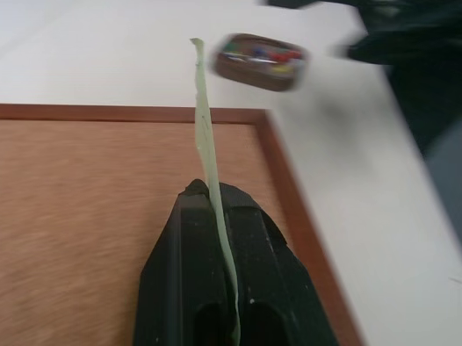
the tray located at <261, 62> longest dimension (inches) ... 3.4
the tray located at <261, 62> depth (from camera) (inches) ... 13.2
